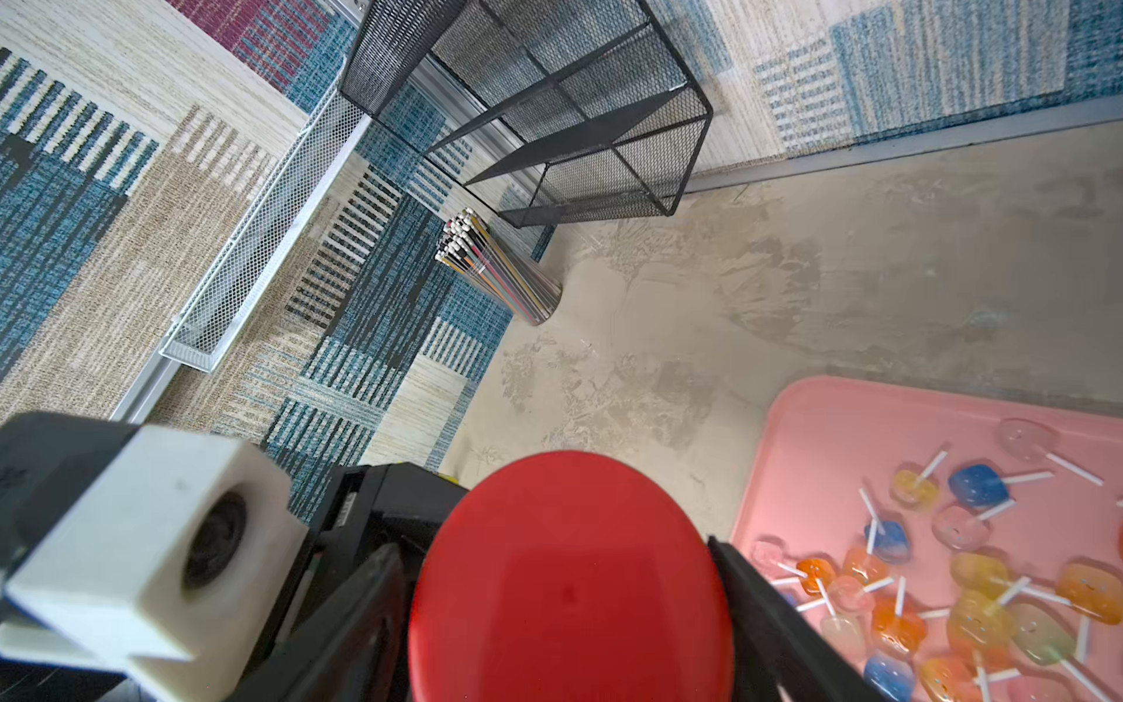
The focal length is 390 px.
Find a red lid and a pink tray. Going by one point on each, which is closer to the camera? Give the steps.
Red lid: at (571, 595), depth ≈ 8.0 cm
Pink tray: at (844, 430), depth ≈ 29.3 cm
Depths: 8.0 < 29.3
Answer: red lid
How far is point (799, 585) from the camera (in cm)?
27.0
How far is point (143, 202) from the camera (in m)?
0.484
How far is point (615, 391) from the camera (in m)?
0.469
